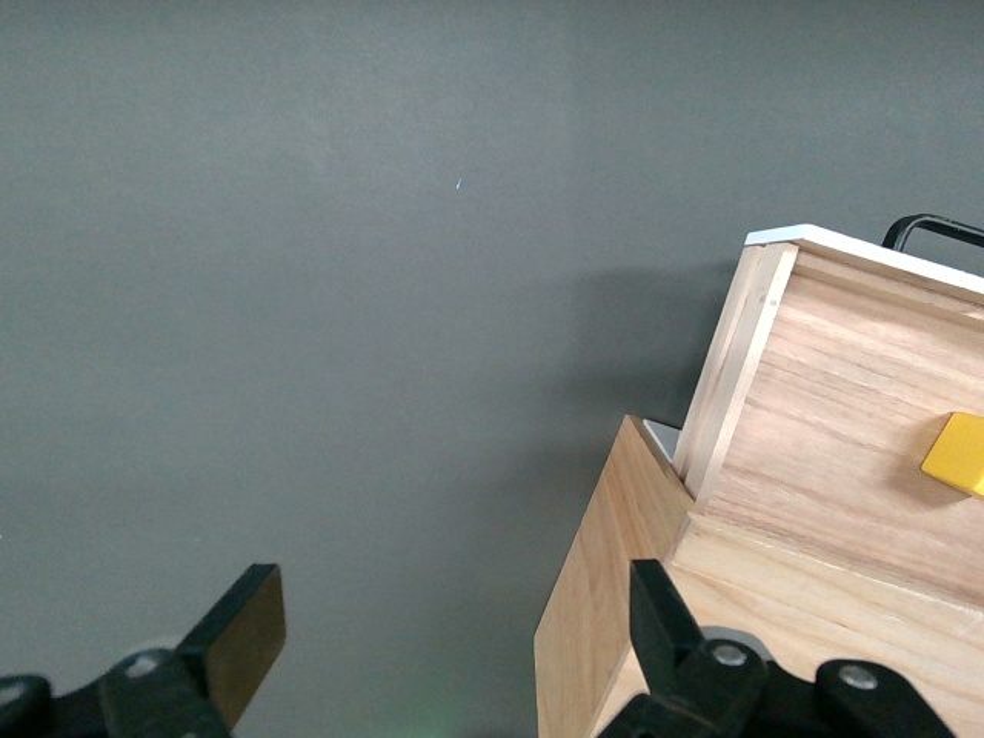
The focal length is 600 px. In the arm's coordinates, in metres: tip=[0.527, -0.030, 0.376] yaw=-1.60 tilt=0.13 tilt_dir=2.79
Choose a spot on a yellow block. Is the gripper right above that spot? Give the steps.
Yellow block: pixel (955, 460)
Going straight down, the gripper lands at: (502, 354)
Offset right in the picture ≈ 0.317 m
Offset up in the picture ≈ -0.055 m
Picture right, in the arm's axes = (cos(yaw), sin(yaw)) = (cos(-1.60), sin(-1.60)) = (-0.029, -1.000)
Picture up, in the arm's axes = (-sin(yaw), cos(yaw)) = (1.000, -0.029)
Move = offset right · picture right + offset up · picture up = 0.317 · (-0.029, -1.000) + (-0.055) · (1.000, -0.029) = (-0.064, -0.315) m
Goal = tip + move = (0.527, -0.030) + (-0.064, -0.315) = (0.463, -0.345) m
Length of the move = √((-0.064)² + (-0.315)²) = 0.321 m
Lined up (within 0.02 m)? 0.321 ≥ 0.02, so no
